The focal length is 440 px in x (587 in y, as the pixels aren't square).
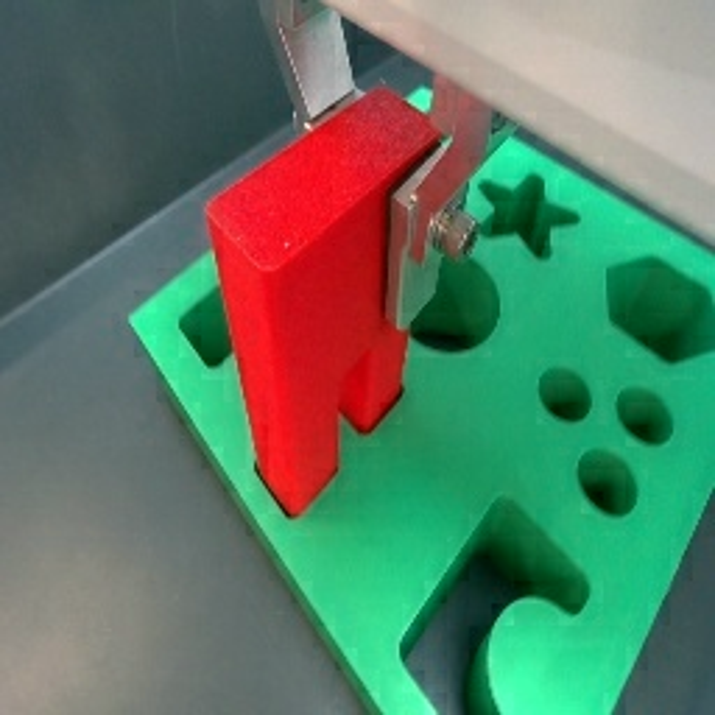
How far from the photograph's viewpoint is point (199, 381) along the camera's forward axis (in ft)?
0.65

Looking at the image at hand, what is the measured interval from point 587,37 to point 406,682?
138mm

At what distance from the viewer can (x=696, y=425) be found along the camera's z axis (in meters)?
0.18

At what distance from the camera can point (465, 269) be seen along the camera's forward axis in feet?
0.76

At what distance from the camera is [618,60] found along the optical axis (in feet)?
0.20

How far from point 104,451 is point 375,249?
0.20 meters

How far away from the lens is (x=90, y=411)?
0.25 m

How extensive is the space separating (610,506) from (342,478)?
0.370 feet

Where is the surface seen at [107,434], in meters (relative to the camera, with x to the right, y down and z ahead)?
(-0.138, 0.033, 0.246)

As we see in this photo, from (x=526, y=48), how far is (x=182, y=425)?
22.4 cm

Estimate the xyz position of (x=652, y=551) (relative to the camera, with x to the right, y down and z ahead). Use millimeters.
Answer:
(108, 52, 154)

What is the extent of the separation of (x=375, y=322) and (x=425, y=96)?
213mm

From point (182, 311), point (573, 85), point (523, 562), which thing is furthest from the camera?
point (182, 311)

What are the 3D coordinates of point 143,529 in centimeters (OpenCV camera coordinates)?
(-10.4, 6.5, 21.9)

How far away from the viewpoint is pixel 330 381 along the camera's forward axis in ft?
0.45

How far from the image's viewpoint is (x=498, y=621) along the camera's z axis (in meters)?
0.15

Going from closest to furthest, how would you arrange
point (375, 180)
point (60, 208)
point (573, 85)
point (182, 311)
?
1. point (573, 85)
2. point (375, 180)
3. point (182, 311)
4. point (60, 208)

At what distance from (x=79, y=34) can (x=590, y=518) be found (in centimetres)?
30.9

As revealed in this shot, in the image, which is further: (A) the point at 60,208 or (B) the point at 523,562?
(A) the point at 60,208

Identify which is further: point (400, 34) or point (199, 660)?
point (199, 660)

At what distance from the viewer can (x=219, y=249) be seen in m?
0.11

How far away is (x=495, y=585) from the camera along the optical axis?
196mm

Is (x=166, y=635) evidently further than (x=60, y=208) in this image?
No
